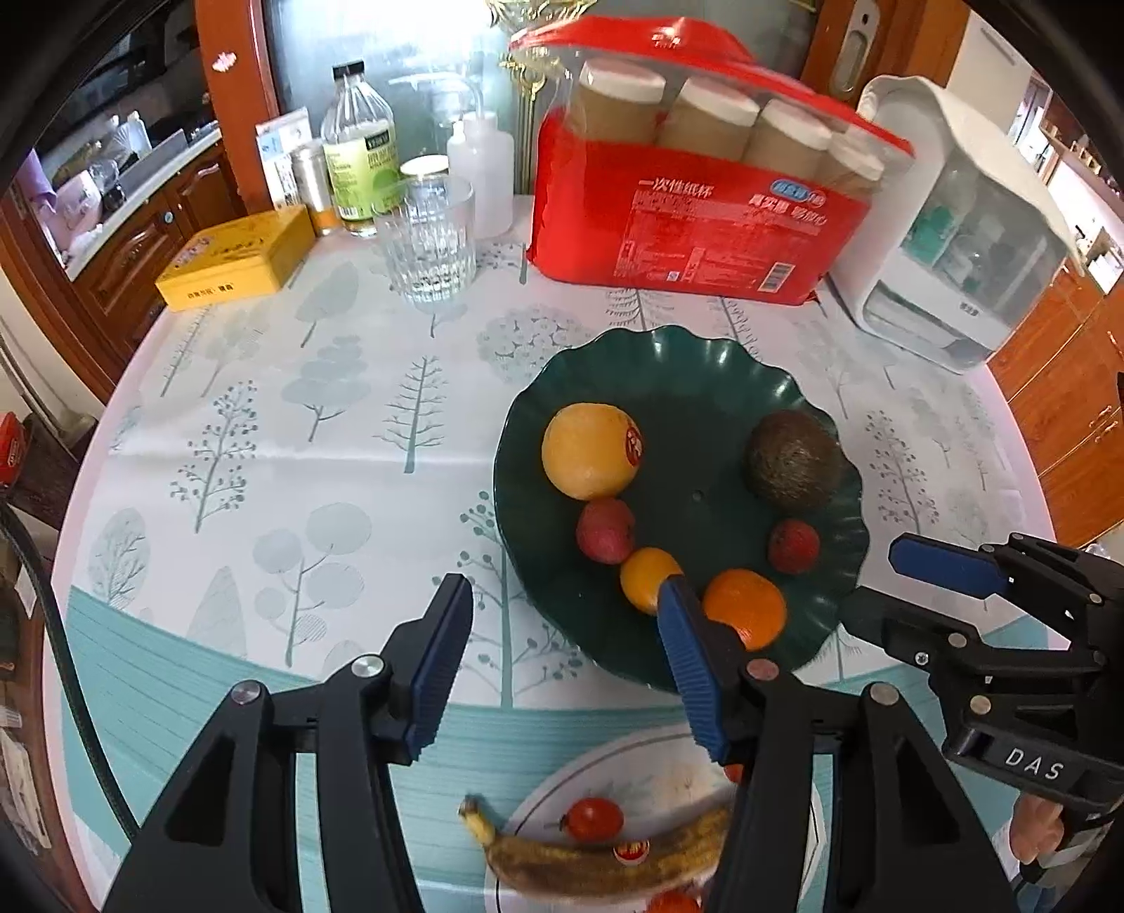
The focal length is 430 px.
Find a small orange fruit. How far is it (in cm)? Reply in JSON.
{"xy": [642, 580], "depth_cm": 20.6}
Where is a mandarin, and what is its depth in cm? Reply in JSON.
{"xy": [747, 605], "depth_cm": 19.2}
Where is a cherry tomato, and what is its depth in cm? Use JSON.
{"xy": [593, 819], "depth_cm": 15.7}
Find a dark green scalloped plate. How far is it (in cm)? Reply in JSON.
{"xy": [702, 366], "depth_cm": 29.2}
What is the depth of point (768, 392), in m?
0.29
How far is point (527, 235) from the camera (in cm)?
38.3
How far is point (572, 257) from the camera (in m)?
0.32
